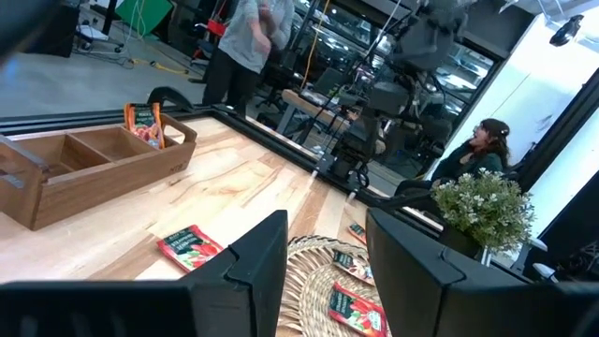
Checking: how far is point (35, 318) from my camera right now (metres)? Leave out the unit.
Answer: 0.035
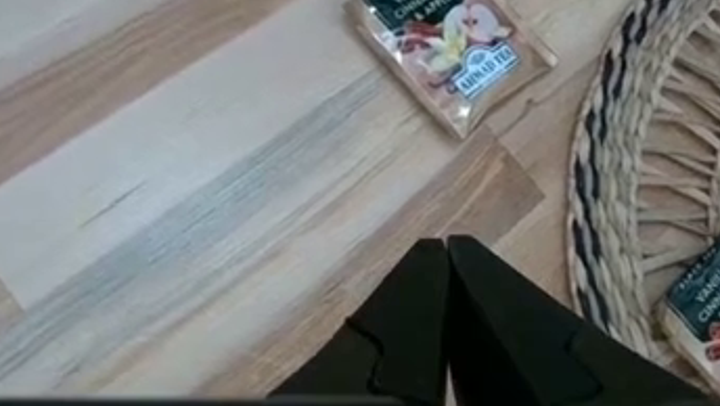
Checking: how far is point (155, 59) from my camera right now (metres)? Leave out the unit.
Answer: 0.257
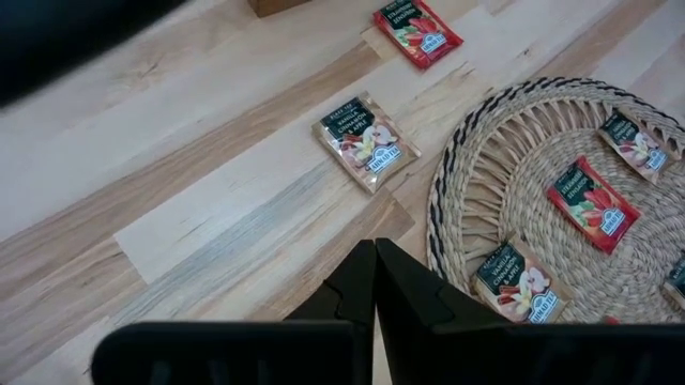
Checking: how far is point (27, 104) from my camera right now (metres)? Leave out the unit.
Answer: 0.241
